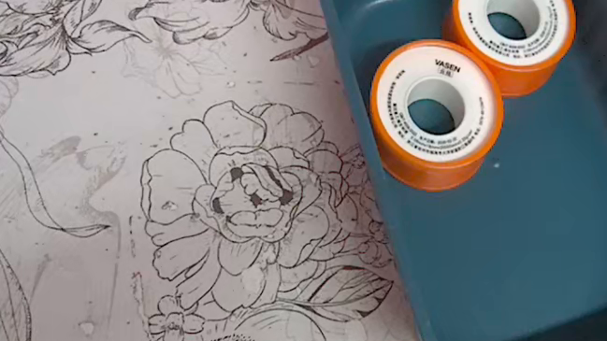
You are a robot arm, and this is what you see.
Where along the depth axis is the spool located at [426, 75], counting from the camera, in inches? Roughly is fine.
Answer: About 13in
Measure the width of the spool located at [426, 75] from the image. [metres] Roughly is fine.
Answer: About 0.07m
